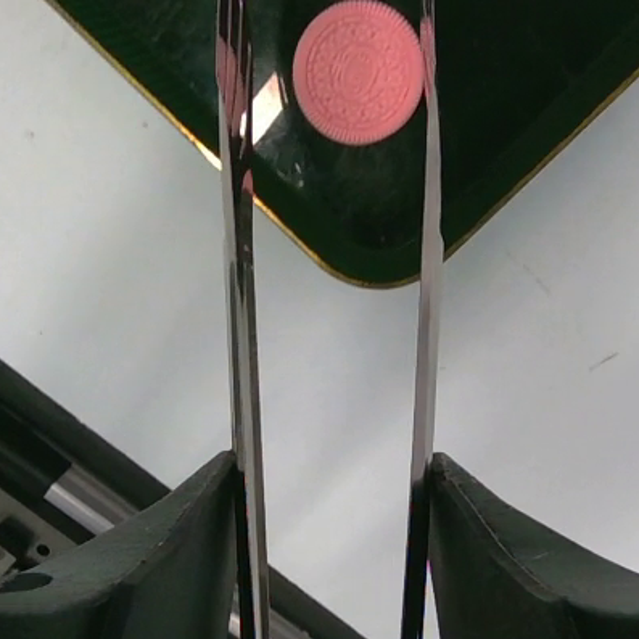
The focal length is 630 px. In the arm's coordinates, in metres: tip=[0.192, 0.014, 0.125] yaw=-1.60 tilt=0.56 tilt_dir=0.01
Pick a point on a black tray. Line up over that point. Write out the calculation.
Black tray: at (528, 68)
Spot straight below the gripper: (343, 341)
Error right in the image ≈ 0.065 m
Error up in the image ≈ 0.099 m
Image right, in the arm's axes = (cos(yaw), sin(yaw)) = (cos(-1.60), sin(-1.60)) = (-0.029, -1.000)
Image up, in the arm's axes = (-sin(yaw), cos(yaw)) = (1.000, -0.029)
Move = error right * image right + error up * image up = 0.065 * (-0.029, -1.000) + 0.099 * (1.000, -0.029) = (0.097, -0.068) m
Goal = tip + move = (0.192, 0.014) + (0.097, -0.068) = (0.289, -0.054) m
Length of the move = sqrt(0.097^2 + (-0.068)^2) = 0.118 m
Lined up already (within 0.02 m)? 0.118 >= 0.02, so no
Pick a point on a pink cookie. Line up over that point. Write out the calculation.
Pink cookie: at (356, 57)
Spot straight below the gripper: (343, 341)
Error right in the image ≈ 0.006 m
Error up in the image ≈ 0.102 m
Image right, in the arm's axes = (cos(yaw), sin(yaw)) = (cos(-1.60), sin(-1.60)) = (-0.029, -1.000)
Image up, in the arm's axes = (-sin(yaw), cos(yaw)) = (1.000, -0.029)
Move = error right * image right + error up * image up = 0.006 * (-0.029, -1.000) + 0.102 * (1.000, -0.029) = (0.102, -0.009) m
Goal = tip + move = (0.192, 0.014) + (0.102, -0.009) = (0.294, 0.005) m
Length of the move = sqrt(0.102^2 + (-0.009)^2) = 0.102 m
Lined up already (within 0.02 m)? 0.102 >= 0.02, so no
